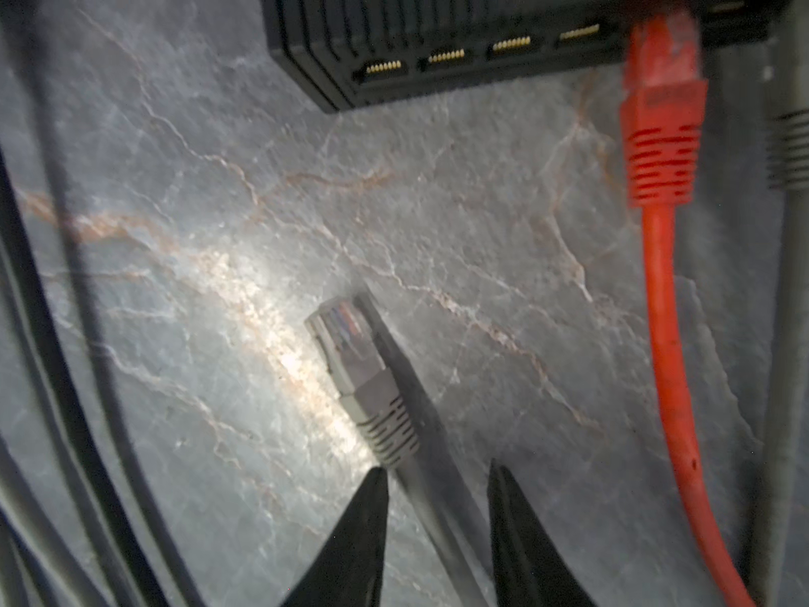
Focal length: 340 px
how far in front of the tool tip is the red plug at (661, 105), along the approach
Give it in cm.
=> 1.4 cm
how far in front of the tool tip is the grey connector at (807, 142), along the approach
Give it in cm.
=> 1.2 cm
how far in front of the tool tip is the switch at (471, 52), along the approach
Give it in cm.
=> 2.7 cm
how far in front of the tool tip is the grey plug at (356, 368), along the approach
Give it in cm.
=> 1.0 cm
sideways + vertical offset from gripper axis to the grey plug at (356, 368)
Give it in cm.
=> 2.0 cm left, 3.0 cm up
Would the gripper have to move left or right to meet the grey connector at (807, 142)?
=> right
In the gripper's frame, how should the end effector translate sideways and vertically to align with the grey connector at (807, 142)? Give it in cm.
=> 7.6 cm right, 8.2 cm up
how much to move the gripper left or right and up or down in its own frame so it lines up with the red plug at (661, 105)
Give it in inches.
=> 1.8 in right, 3.5 in up
